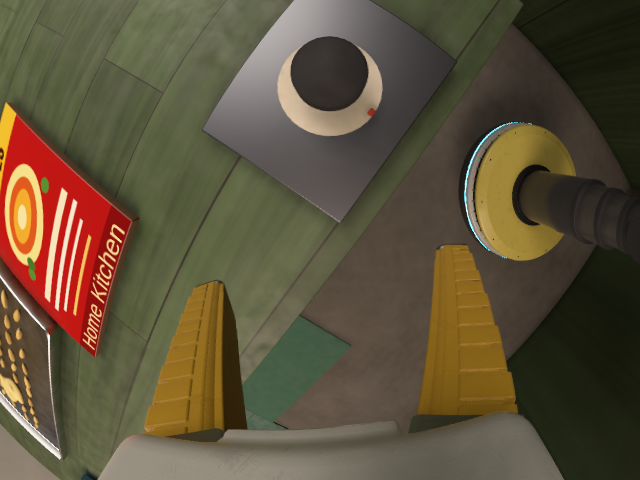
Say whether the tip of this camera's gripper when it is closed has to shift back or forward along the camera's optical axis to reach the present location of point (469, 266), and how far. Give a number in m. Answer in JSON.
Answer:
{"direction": "back", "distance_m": 0.048}

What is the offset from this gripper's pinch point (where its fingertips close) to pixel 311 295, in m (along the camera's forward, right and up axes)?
(0.180, -0.016, -0.040)

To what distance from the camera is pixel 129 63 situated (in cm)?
27.1

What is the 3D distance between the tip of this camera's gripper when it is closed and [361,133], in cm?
17.4

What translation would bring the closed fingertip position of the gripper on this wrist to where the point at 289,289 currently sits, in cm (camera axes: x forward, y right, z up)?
(17.9, -4.2, -3.3)

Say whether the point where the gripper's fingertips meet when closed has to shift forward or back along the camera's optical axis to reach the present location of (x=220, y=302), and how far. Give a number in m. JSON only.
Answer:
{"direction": "back", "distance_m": 0.028}

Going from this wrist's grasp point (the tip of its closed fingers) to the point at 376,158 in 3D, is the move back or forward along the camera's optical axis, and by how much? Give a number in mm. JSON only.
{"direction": "forward", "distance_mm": 115}

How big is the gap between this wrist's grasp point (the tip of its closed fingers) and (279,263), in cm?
17.8

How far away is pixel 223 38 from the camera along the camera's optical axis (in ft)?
0.867

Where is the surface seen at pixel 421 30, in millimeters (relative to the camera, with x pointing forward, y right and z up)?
(254, 112, 232)

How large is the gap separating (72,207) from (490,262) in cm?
133.6

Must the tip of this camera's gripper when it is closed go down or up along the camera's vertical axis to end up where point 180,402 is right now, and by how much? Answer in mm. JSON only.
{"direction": "down", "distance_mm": 20}

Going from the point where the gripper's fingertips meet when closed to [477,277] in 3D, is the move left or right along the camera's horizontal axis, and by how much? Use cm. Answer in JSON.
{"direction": "right", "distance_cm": 5.8}

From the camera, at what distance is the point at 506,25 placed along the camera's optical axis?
0.240 m

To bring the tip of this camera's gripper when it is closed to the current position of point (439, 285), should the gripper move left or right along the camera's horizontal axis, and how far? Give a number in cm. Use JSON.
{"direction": "right", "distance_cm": 4.3}

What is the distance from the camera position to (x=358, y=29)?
24.3 cm

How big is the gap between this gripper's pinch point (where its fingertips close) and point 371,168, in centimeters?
16.0

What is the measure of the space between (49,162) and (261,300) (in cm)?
38.2

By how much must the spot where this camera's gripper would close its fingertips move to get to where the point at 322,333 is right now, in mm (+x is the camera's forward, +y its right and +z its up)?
(1038, 5, -371)

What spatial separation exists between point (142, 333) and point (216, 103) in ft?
1.143
